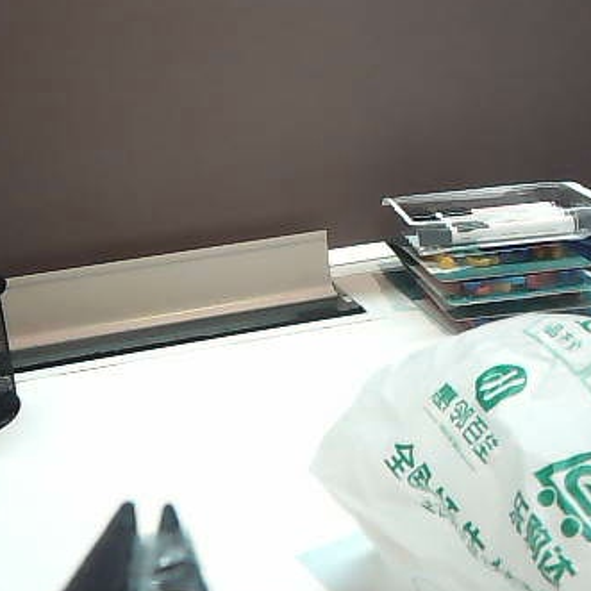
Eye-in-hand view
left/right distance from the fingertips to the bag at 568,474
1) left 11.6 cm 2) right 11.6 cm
2
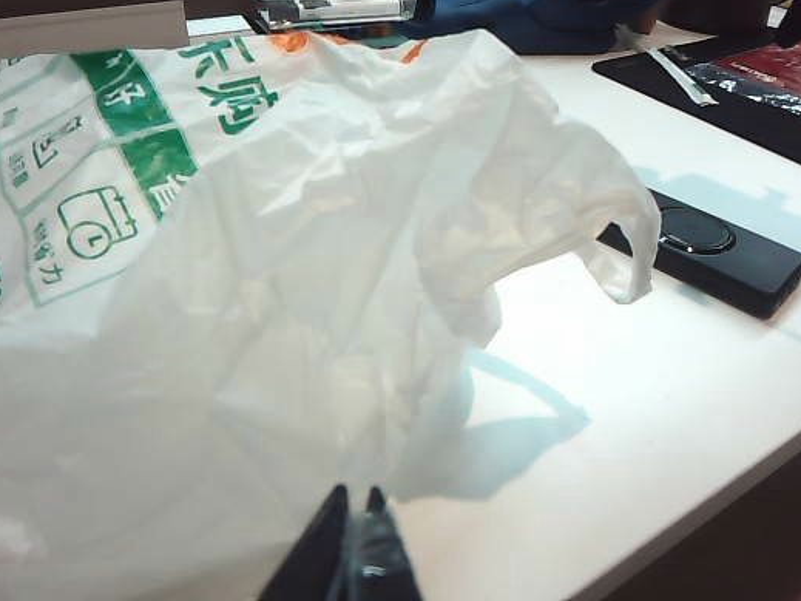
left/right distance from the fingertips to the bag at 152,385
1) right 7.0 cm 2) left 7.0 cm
2
